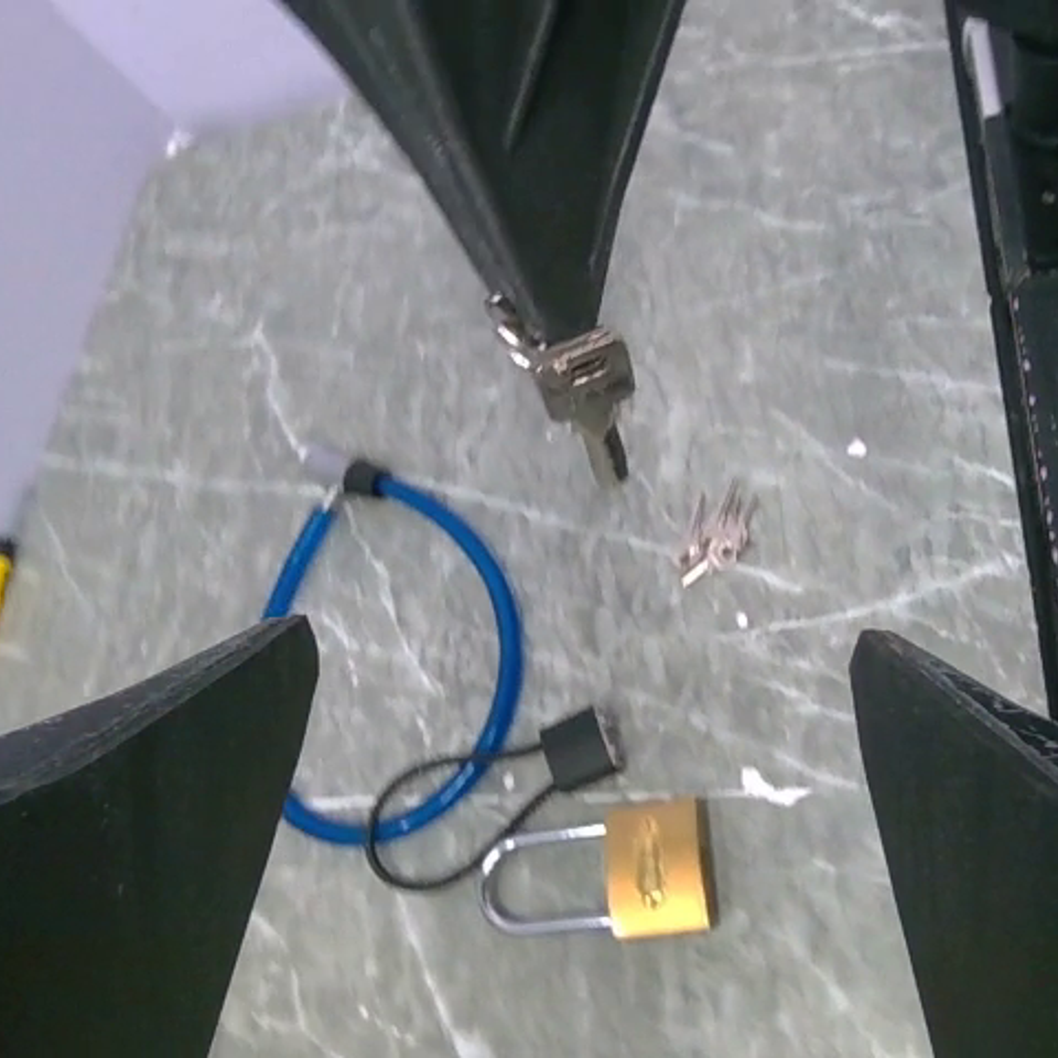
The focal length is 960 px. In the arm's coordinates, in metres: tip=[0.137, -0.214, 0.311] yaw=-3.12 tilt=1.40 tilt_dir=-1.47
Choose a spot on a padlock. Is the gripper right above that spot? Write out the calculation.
Padlock: at (657, 858)
Spot straight below the gripper: (883, 897)
Offset right in the image ≈ -0.095 m
Offset up in the image ≈ 0.018 m
Image right, in the arm's axes = (cos(yaw), sin(yaw)) = (cos(-3.12), sin(-3.12)) = (-1.000, -0.022)
Image up, in the arm's axes = (-sin(yaw), cos(yaw)) = (0.022, -1.000)
Move = offset right × image right + offset up × image up = -0.095 × (-1.000, -0.022) + 0.018 × (0.022, -1.000) = (0.095, -0.016) m
New position = tip + move = (0.137, -0.214) + (0.095, -0.016) = (0.232, -0.230) m
Length of the move = √(0.095² + (-0.016)²) = 0.096 m
Lined up (within 0.02 m)? 0.096 ≥ 0.02, so no
